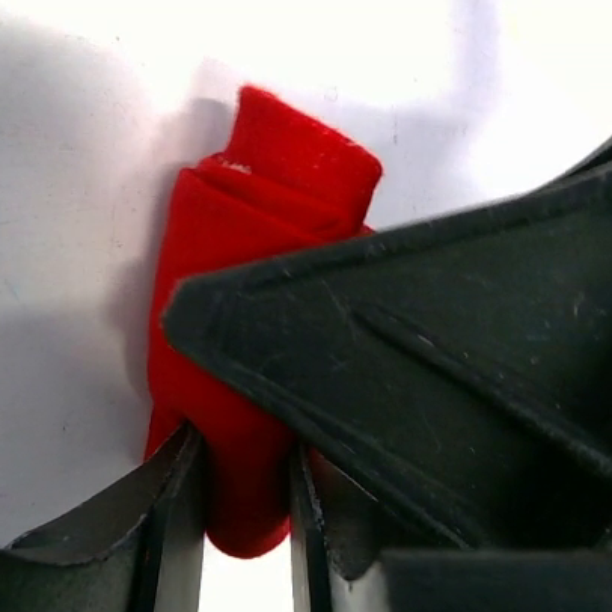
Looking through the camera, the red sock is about 0.119m away.
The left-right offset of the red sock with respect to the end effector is 0.009m right.
